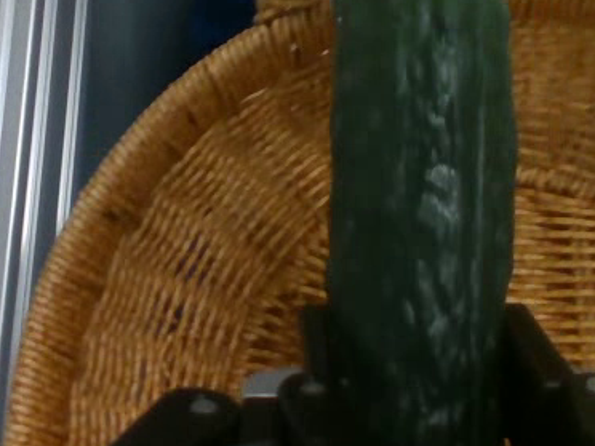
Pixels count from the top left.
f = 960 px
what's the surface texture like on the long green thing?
It's bumpy and slightly ridged, with shiny highlights.

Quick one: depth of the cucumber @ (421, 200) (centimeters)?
about 14.9 centimetres

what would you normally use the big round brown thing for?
Holding or carrying things like food

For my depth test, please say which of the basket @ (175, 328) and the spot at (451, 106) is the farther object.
the basket @ (175, 328)

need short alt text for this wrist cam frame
Gripper at a cucumber over a wicker basket

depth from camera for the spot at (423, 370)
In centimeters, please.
about 14.9 centimetres

